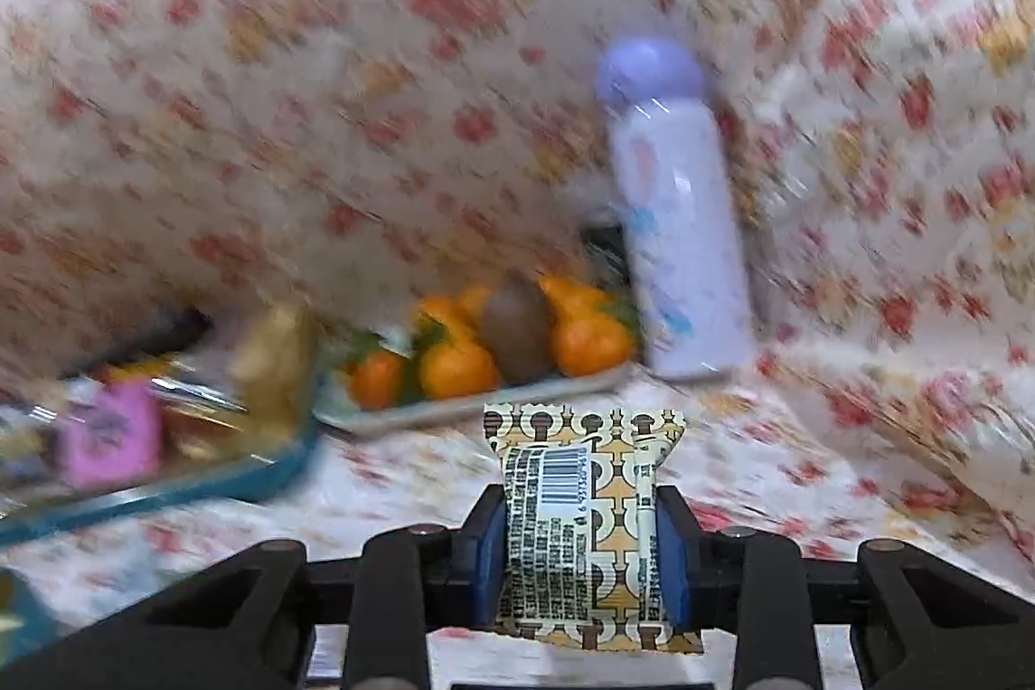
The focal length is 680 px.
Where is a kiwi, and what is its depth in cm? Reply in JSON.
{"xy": [516, 321], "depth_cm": 38.9}
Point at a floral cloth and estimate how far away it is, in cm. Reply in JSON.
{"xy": [1003, 100], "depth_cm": 20.2}
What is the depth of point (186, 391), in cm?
35.8
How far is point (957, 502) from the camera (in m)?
0.237
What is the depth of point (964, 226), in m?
0.238
